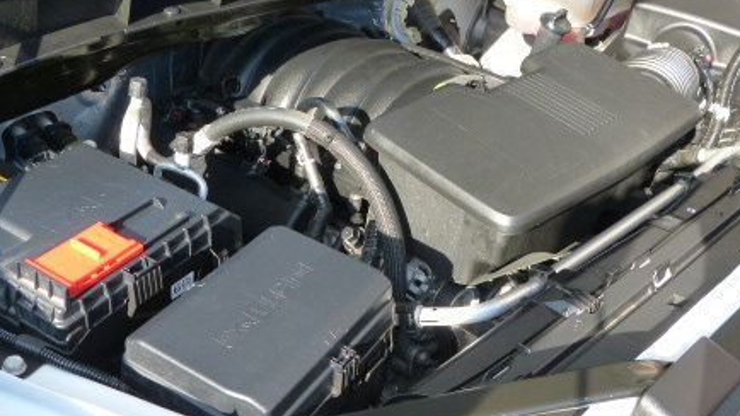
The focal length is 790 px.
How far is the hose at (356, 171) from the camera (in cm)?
96.1
